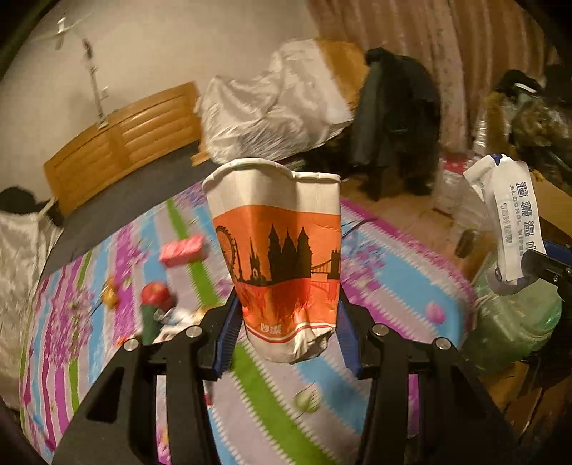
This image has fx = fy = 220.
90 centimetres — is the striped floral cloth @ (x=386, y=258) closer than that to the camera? Yes.
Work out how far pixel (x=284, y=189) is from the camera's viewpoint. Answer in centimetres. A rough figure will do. 9 centimetres.
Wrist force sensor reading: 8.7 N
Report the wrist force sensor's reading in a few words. 8.7 N
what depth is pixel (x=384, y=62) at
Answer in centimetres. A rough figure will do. 79 centimetres.
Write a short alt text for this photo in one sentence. A gripper holds a cup with a city skyline design above a colorful striped cover in a cluttered bedroom.
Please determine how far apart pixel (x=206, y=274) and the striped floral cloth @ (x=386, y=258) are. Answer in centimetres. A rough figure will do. 40 centimetres.
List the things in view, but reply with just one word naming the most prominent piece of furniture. Bed
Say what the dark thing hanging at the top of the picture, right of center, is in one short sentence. It looks like a dark jacket or similar piece of clothing.
